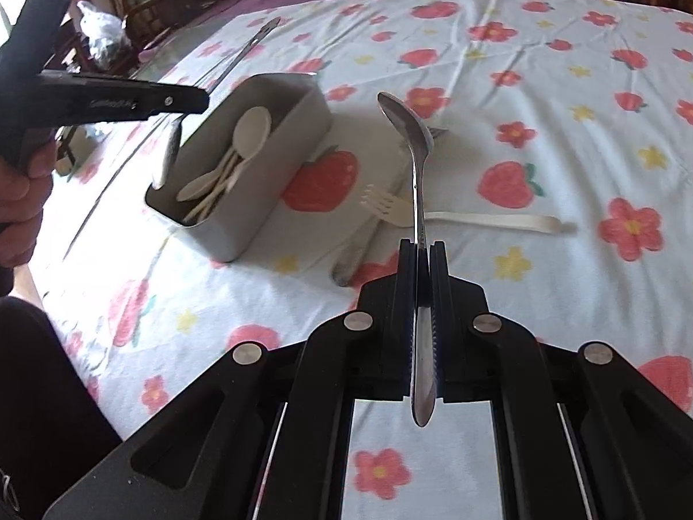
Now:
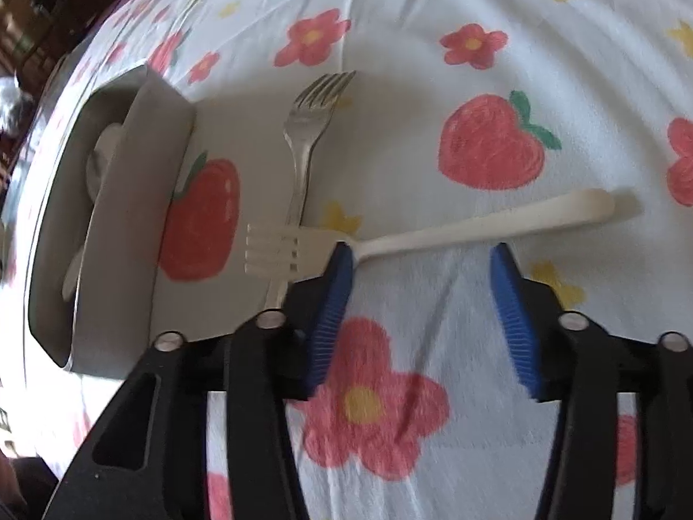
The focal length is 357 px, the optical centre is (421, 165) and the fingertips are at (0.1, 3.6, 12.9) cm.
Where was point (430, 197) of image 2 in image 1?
[467, 201]
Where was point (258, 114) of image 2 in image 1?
[380, 135]
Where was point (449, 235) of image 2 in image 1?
[472, 219]
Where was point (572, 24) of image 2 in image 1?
[577, 135]
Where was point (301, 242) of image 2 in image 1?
[394, 204]
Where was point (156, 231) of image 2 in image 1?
[287, 178]
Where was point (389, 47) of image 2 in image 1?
[468, 122]
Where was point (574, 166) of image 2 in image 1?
[547, 206]
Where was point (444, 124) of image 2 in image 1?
[485, 170]
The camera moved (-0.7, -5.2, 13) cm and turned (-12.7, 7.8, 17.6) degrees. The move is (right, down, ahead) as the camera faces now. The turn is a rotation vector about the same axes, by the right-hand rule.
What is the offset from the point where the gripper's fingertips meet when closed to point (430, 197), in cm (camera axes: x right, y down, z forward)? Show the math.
Same point in image 1: (467, 201)
Lens distortion: small
Without the rotation = (467, 201) rotated by (12.7, -7.8, -17.6) degrees = (415, 115)
Shift in y = 115 - 197 = -82 px
Pixels from centre = 115 - 165 = -50 px
Depth = (focal length · move down - pixels from centre · move ahead) / shift = (357 · (-5.2) - (-50) · 13) / (-82) = (-1856.4 - (-650)) / (-82) = -1206.4 / (-82) = 14.7 cm
Right of the camera = (x - centre x) · depth / focal length = (430 - 421) · 14.7 / 357 = 0.4 cm
Down from the camera = (y - centre y) · depth / focal length = (197 - 165) · 14.7 / 357 = 1.3 cm
Offset = (right, down, depth) - fingertips = (0.4, 1.3, 14.7) - (0.1, 3.6, 12.9) = (0.3, -2.3, 1.8) cm
Between the fingers? no
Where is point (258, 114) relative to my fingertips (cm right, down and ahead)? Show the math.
Same point in image 1: (380, 135)
Lens distortion: too large to triangulate
Estimated depth ≈ 19.9 cm
Right of the camera ≈ -9.9 cm
Down from the camera ≈ -3.1 cm
Offset = (right, down, depth) - fingertips = (-9.9, -3.1, 19.9) - (0.1, 3.6, 12.9) = (-10.0, -6.7, 7.0) cm
Between the fingers? no
